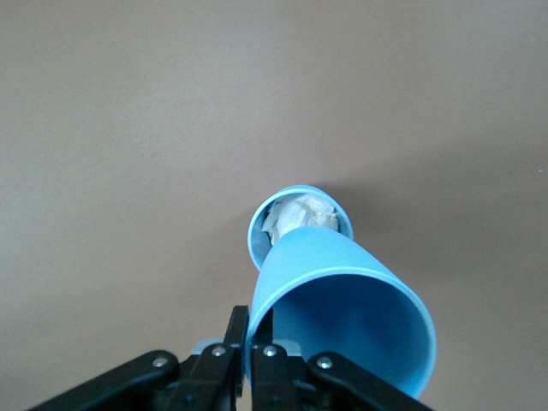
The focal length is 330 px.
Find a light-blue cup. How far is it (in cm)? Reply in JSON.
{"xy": [337, 301], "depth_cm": 22.7}
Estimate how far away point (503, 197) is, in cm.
33.0
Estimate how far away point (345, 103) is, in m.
0.326
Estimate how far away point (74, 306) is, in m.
0.392
